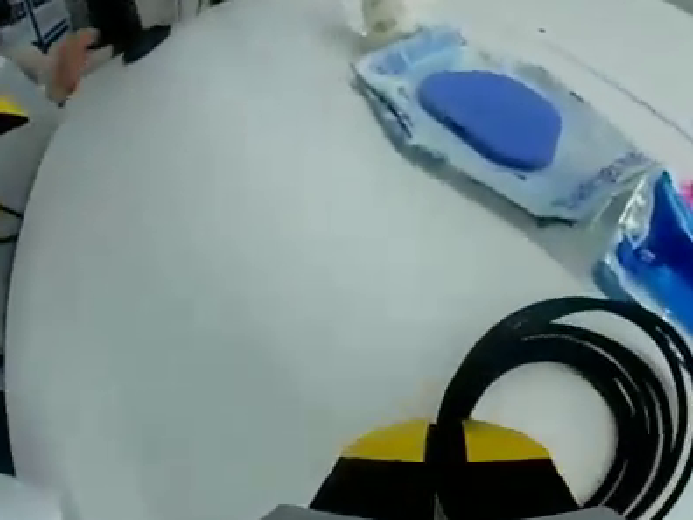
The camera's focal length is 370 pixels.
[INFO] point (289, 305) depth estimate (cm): 16.8
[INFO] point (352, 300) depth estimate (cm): 16.4
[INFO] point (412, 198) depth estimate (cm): 19.1
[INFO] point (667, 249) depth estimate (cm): 13.0
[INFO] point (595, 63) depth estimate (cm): 25.9
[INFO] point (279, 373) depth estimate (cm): 15.1
